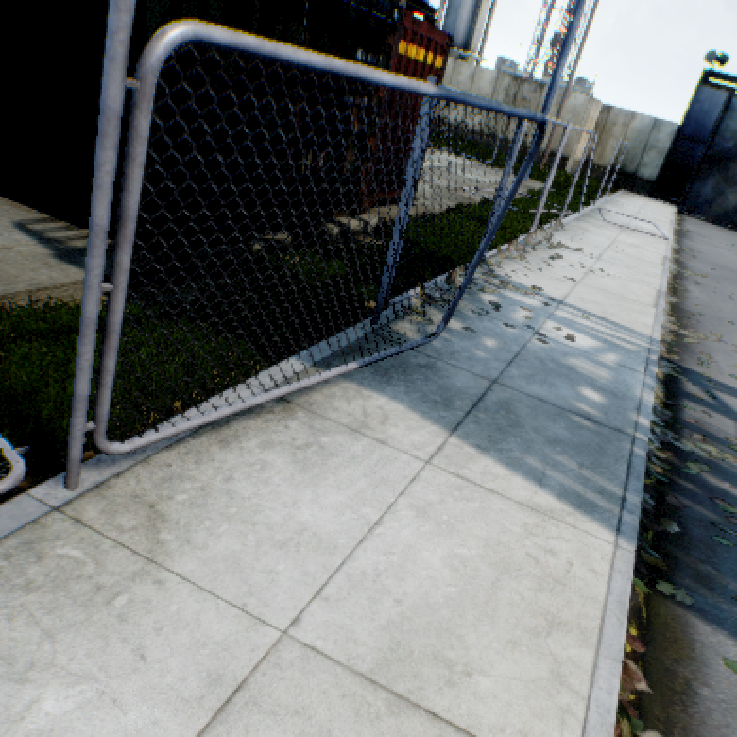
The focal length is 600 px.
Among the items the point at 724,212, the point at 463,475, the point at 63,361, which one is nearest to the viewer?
the point at 463,475

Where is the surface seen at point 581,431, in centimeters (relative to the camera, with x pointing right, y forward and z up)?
(185, 513, -57)

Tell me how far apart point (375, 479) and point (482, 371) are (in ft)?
7.96

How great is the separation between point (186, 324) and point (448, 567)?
3191mm

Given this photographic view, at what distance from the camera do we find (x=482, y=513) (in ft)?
12.2

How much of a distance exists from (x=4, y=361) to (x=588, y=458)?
4266 mm

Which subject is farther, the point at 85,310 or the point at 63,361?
the point at 63,361

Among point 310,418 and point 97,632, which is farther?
point 310,418

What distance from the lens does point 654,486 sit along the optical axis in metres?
4.94

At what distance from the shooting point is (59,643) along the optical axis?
2.30 meters

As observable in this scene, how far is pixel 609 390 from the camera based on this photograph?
619 cm

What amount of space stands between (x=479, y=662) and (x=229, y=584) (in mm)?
1221

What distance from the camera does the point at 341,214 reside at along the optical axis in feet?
35.0

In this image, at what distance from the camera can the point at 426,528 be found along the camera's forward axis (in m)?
3.45

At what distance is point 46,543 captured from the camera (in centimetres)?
277

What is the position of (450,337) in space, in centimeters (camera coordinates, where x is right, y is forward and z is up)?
(90, 655, 28)

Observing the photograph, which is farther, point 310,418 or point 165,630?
point 310,418

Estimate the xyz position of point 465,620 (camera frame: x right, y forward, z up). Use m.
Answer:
(0.49, 2.83, -1.26)

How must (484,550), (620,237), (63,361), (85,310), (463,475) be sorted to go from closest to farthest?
(85,310)
(484,550)
(463,475)
(63,361)
(620,237)

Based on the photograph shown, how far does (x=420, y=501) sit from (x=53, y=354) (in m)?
2.77

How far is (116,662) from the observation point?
2.27m

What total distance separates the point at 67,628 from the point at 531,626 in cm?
213

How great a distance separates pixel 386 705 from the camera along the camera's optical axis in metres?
2.31
